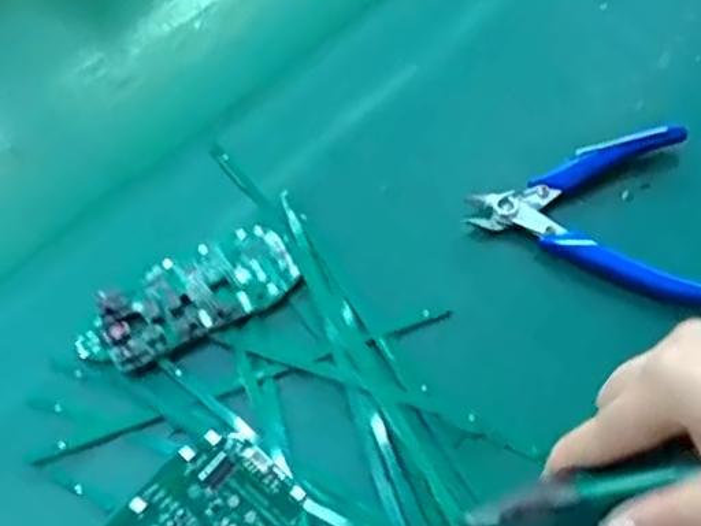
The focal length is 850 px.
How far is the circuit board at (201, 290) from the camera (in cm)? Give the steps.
Endpoints: (75, 351), (289, 250)
Actual span ≈ 10.7 cm
Span in pixels = √((289 - 75)² + (351 - 250)²) = 237 px
Depth = focal length × actual span / span in pixels = 850 × 10.7 / 237 = 38.4 cm
